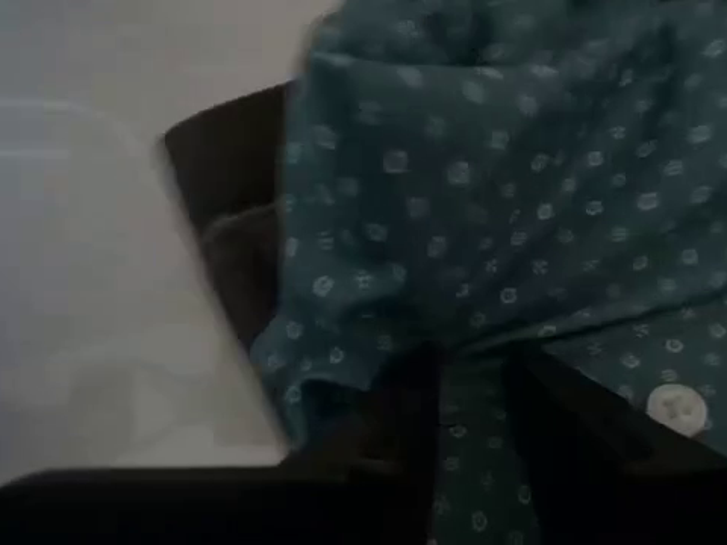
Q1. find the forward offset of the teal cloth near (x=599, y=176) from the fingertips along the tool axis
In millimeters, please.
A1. That'd be 19 mm.

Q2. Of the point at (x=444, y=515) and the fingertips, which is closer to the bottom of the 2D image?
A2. The point at (x=444, y=515) is nearer the bottom of the 2D image than the fingertips.

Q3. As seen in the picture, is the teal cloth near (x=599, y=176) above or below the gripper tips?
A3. The teal cloth near (x=599, y=176) appears above the gripper tips in the picture.

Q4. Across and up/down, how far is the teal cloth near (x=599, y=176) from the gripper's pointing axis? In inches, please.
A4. Move 1.1 in to the right and 1.5 in up.

